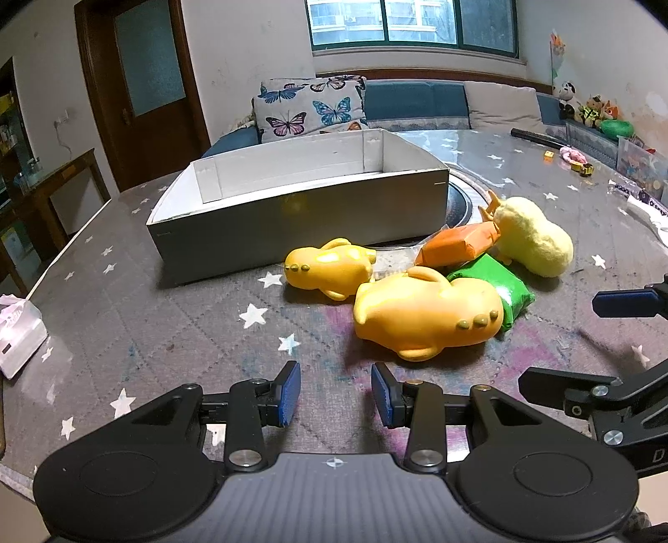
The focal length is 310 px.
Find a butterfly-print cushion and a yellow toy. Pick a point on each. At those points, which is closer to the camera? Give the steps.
Butterfly-print cushion: pixel (288, 108), depth ≈ 146.2 cm
Yellow toy: pixel (416, 313), depth ≈ 17.1 cm
Comparison: 17.1 < 146.2
Closer: yellow toy
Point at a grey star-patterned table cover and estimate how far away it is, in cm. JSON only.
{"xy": [128, 334], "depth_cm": 23.6}
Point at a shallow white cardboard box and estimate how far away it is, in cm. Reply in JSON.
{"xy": [237, 210], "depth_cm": 23.8}
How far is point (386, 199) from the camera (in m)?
0.261
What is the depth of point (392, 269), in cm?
26.2
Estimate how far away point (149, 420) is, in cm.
7.3
